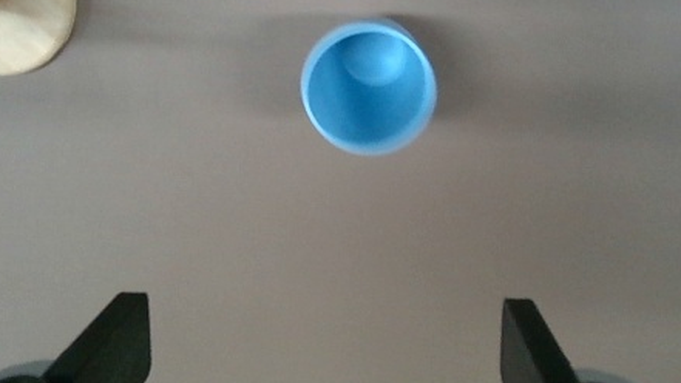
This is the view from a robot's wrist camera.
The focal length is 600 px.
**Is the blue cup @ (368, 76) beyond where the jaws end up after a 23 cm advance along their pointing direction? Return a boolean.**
True

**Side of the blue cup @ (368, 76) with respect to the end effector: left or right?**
Right

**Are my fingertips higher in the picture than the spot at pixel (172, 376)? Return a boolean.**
True

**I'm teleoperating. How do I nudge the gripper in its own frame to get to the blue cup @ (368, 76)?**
Right: 1.3 cm, up: 5.8 cm, forward: 29.8 cm

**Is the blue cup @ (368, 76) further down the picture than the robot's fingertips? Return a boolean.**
False

